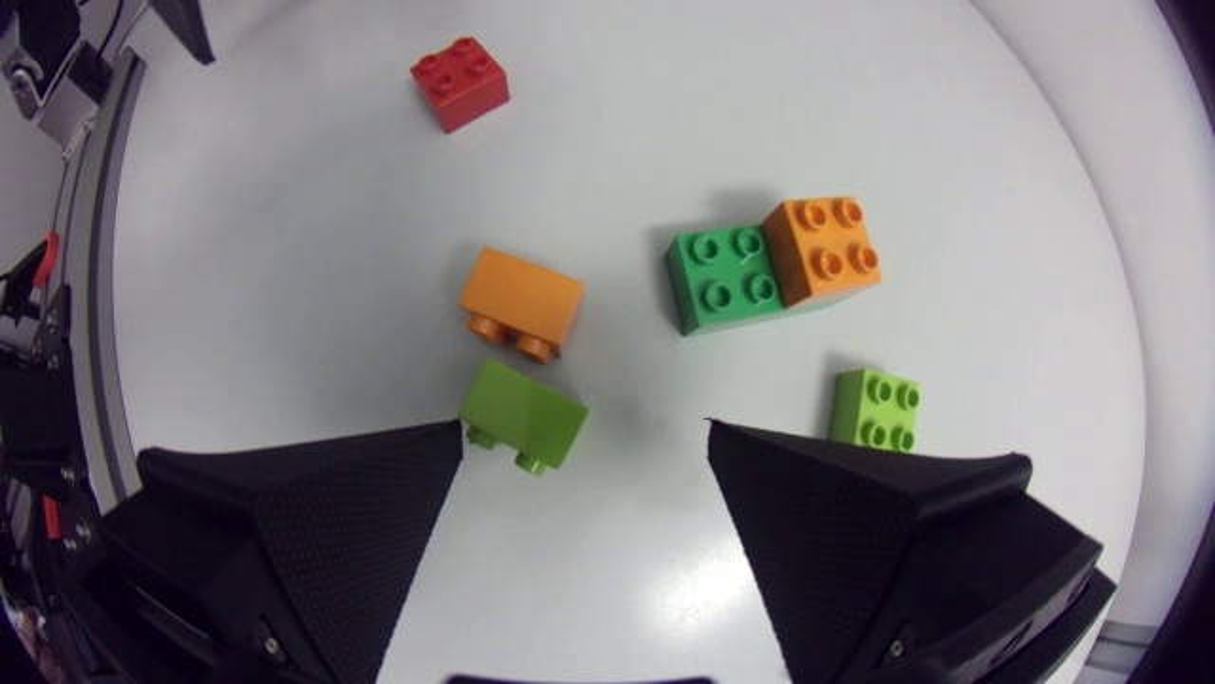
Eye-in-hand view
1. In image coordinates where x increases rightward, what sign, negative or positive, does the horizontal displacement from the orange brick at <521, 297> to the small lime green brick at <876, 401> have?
positive
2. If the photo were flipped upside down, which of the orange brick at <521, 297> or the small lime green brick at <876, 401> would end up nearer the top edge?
the small lime green brick
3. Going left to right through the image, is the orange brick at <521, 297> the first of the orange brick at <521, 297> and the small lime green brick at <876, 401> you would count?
yes
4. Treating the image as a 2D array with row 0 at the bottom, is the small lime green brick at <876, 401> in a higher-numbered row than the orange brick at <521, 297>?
no
